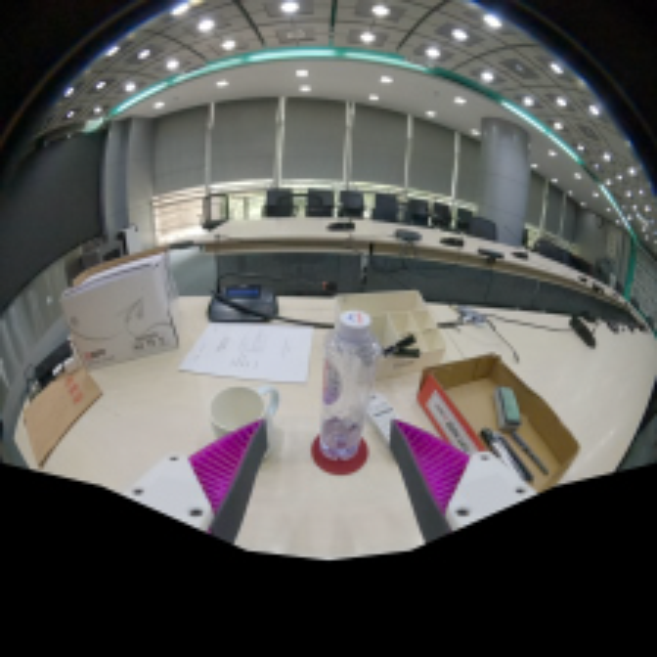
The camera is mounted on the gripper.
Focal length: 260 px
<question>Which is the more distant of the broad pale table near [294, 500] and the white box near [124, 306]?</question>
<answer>the white box</answer>
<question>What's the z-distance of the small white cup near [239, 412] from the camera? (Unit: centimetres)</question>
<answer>36.1 centimetres</answer>
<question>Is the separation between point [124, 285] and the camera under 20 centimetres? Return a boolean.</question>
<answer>false</answer>
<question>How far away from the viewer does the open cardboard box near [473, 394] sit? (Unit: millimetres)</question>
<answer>490 millimetres</answer>
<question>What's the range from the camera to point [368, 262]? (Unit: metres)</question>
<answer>2.063 metres</answer>
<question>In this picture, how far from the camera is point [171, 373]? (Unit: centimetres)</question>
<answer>49.2 centimetres</answer>
